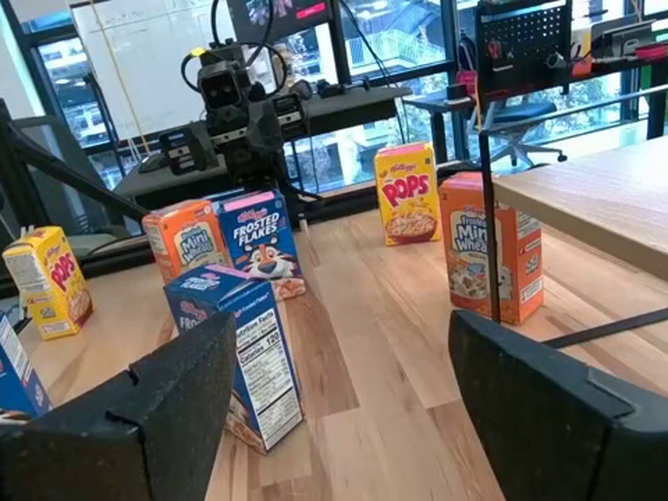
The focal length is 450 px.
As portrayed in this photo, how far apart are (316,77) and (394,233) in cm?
105.0

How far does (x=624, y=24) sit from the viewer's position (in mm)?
2649

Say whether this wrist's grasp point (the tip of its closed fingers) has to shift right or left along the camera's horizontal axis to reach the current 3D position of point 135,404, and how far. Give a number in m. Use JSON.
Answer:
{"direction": "left", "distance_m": 0.031}

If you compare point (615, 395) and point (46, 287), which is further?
point (46, 287)

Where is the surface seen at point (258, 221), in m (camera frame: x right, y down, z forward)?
(-0.083, -0.031, 0.490)

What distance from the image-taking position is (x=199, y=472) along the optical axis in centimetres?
8.0

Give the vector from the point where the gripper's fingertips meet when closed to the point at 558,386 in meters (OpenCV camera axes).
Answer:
(0.030, 0.001, -0.040)

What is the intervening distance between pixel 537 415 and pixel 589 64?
2.852 m

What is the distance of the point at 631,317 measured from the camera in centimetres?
38.7

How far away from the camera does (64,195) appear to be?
4.962 ft

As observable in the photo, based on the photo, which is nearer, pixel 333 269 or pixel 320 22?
pixel 333 269

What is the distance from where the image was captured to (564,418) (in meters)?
0.067

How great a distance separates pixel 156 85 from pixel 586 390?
134.41 inches

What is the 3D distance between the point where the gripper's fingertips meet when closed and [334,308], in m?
0.383

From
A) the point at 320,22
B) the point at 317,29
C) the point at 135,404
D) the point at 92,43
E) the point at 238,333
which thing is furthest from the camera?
the point at 92,43

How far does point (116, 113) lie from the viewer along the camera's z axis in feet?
10.059

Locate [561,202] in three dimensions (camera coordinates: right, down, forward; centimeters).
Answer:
(12.2, -2.6, 25.1)

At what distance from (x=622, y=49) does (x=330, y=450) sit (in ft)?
9.963

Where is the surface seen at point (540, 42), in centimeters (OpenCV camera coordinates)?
(99.0, -100.2, 222.7)

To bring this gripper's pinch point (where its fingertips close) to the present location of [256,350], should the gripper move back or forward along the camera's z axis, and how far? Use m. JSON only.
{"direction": "forward", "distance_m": 0.185}

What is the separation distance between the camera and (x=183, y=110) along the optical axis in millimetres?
3102

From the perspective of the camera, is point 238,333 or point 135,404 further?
point 238,333

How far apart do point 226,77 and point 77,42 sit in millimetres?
3384

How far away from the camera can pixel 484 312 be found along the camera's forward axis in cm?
42.4

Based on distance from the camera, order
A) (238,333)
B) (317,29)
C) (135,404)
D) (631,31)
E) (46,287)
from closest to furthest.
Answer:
(135,404), (238,333), (46,287), (317,29), (631,31)

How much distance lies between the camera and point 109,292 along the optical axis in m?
0.655

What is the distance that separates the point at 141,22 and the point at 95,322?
2.954 metres
